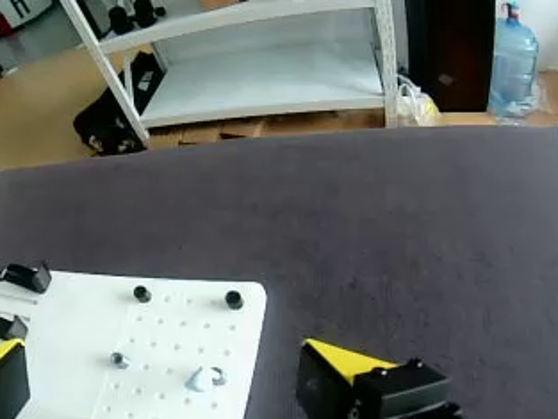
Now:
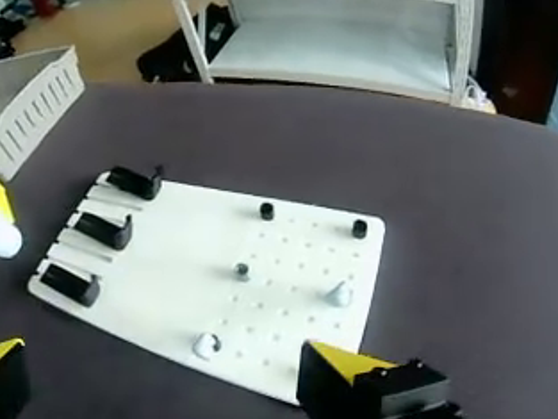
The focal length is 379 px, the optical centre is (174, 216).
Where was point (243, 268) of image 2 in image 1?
[118, 356]
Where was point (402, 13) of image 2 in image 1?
[324, 26]
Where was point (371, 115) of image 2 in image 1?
[255, 163]
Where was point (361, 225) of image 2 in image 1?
[234, 296]
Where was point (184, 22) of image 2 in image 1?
[109, 79]
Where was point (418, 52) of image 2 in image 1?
[345, 62]
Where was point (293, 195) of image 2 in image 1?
[176, 268]
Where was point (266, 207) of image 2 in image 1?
[140, 290]
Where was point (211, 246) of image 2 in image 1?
[93, 335]
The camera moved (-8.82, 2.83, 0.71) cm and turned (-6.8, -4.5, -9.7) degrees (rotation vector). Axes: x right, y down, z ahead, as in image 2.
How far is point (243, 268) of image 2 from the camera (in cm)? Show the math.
Same point in image 1: (118, 356)
Lens distortion: too large to triangulate
Depth: about 28.3 cm
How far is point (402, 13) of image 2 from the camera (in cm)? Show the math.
Same point in image 1: (324, 26)
Lens distortion: too large to triangulate
Depth: about 134.3 cm
